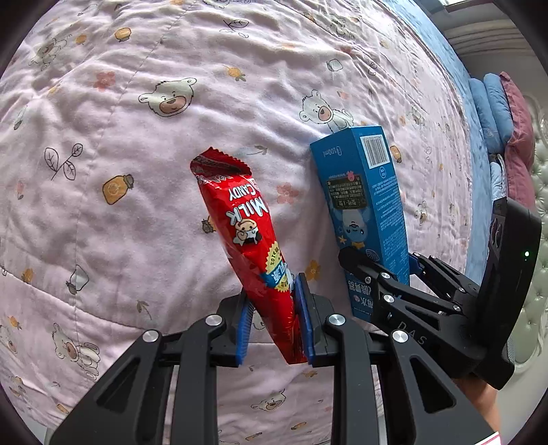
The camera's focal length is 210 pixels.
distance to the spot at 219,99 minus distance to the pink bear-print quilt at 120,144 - 2.6 centimeters
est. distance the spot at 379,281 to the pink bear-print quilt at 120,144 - 19.6 centimeters
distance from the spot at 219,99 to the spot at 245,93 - 2.2 centimeters
